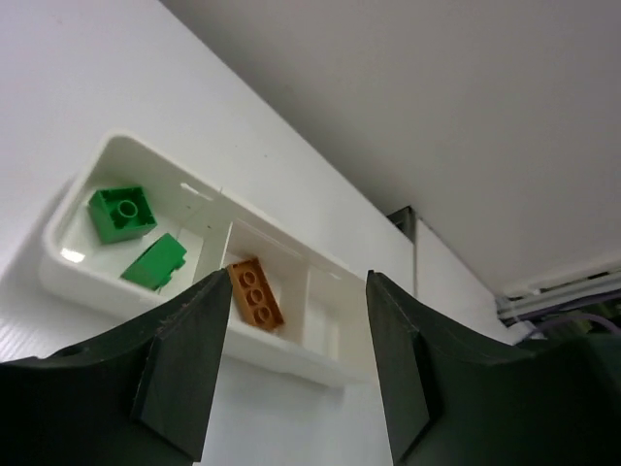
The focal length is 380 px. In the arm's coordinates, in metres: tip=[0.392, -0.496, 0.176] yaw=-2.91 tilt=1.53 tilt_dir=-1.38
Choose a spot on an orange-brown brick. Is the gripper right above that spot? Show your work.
Orange-brown brick: at (254, 291)
Going straight down, the gripper lands at: (137, 374)
Offset right in the image ≈ 0.075 m
Offset up in the image ≈ 0.081 m
Image right, in the arm's axes = (cos(yaw), sin(yaw)) = (cos(-2.91), sin(-2.91)) = (-0.973, -0.230)
Image up, in the arm's axes = (-sin(yaw), cos(yaw)) = (0.230, -0.973)
Move = offset right × image right + offset up × image up = 0.075 × (-0.973, -0.230) + 0.081 × (0.230, -0.973) = (-0.054, -0.096) m
Target = tip + move = (0.392, -0.496) + (-0.054, -0.096) = (0.338, -0.592) m
Length of the move = √((-0.054)² + (-0.096)²) = 0.110 m
Lined up (within 0.02 m)? 0.110 ≥ 0.02, so no
